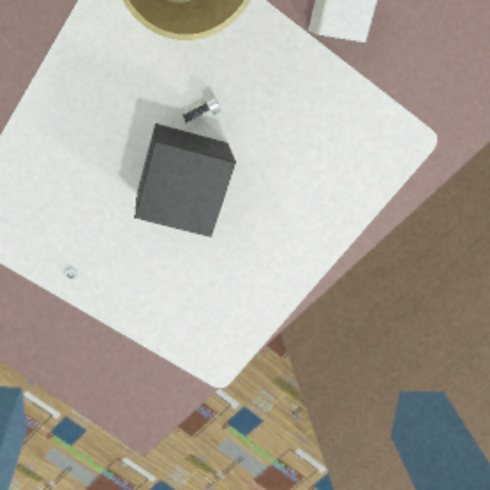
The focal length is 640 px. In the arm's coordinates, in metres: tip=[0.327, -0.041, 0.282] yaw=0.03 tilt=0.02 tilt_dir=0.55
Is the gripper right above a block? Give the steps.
Block: pixel (342, 11)
Spot straight below the gripper: (175, 123)
Gap right in the picture ≈ 0.104 m
Gap up in the picture ≈ 0.077 m
Picture right, in the arm's axes = (cos(yaw), sin(yaw)) = (cos(0.03), sin(0.03)) = (1.000, 0.030)
Picture up, in the arm's axes = (-sin(yaw), cos(yaw)) = (-0.030, 1.000)
Move = gap right × picture right + gap up × picture up = 0.104 × (1.000, 0.030) + 0.077 × (-0.030, 1.000) = (0.102, 0.080) m
Goal = tip + move = (0.327, -0.041) + (0.102, 0.080) = (0.429, 0.039) m
Distance to move = √(0.102² + 0.080²) = 0.130 m
Lined up (within 0.02 m)? 0.130 ≥ 0.02, so no
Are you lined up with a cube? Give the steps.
Cube: pixel (184, 180)
Spot straight below the gripper: (175, 123)
Gap right in the picture ≈ 0.004 m
Gap up in the picture ≈ -0.026 m
Picture right, in the arm's axes = (cos(yaw), sin(yaw)) = (cos(0.03), sin(0.03)) = (1.000, 0.030)
Picture up, in the arm's axes = (-sin(yaw), cos(yaw)) = (-0.030, 1.000)
Move = gap right × picture right + gap up × picture up = 0.004 × (1.000, 0.030) + (-0.026) × (-0.030, 1.000) = (0.005, -0.026) m
Goal = tip + move = (0.327, -0.041) + (0.005, -0.026) = (0.332, -0.067) m
Distance to move = √(0.005² + (-0.026)²) = 0.026 m
Lined up (within 0.02 m)? 0.026 ≥ 0.02, so no
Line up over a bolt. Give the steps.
Bolt: pixel (203, 108)
Spot straight below the gripper: (175, 123)
Gap right in the picture ≈ 0.019 m
Gap up in the picture ≈ 0.012 m
Picture right, in the arm's axes = (cos(yaw), sin(yaw)) = (cos(0.03), sin(0.03)) = (1.000, 0.030)
Picture up, in the arm's axes = (-sin(yaw), cos(yaw)) = (-0.030, 1.000)
Move = gap right × picture right + gap up × picture up = 0.019 × (1.000, 0.030) + 0.012 × (-0.030, 1.000) = (0.019, 0.013) m
Goal = tip + move = (0.327, -0.041) + (0.019, 0.013) = (0.346, -0.028) m
Distance to move = √(0.019² + 0.013²) = 0.023 m
Lined up to begin with (within 0.02 m)? 0.023 ≥ 0.02, so no
